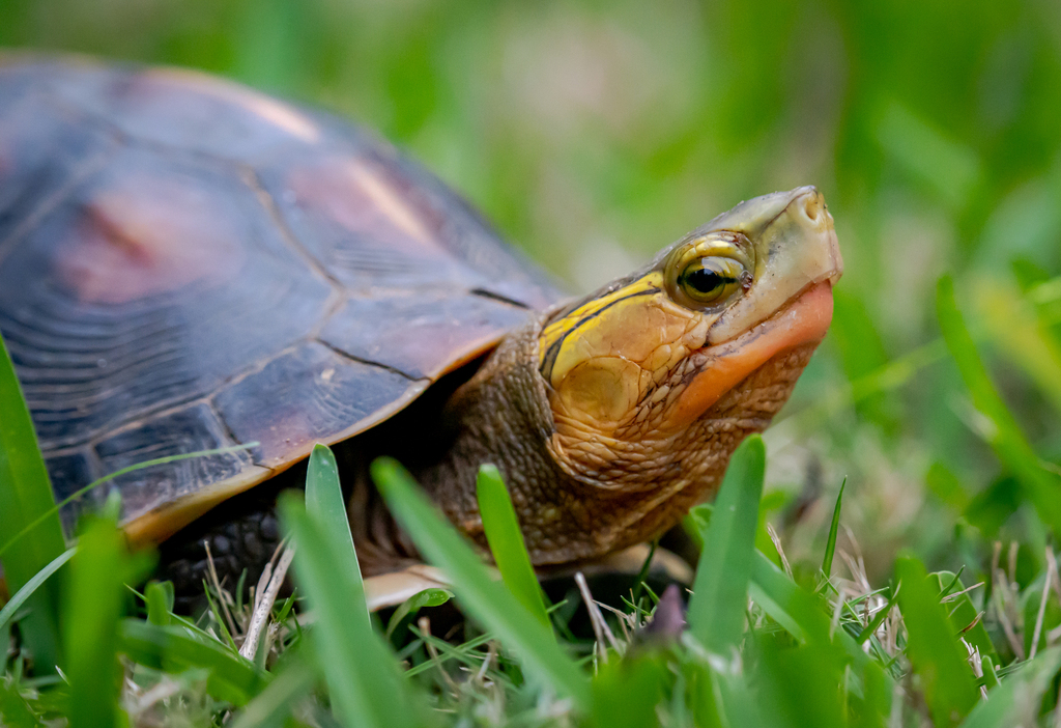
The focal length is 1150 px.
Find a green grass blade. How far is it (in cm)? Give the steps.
Position in the image: (479, 585)
Opposite edges: (372, 464), (586, 708)
Apparent size = sqrt((586 - 372)^2 + (708 - 464)^2) = 325 px
Real size: about 2.9 cm
Depth = focal length * real size / apparent size = 1150 * 2.9 / 325 = 10.3 cm
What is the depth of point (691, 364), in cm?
13.1
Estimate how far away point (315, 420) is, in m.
0.14
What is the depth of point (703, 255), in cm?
13.0
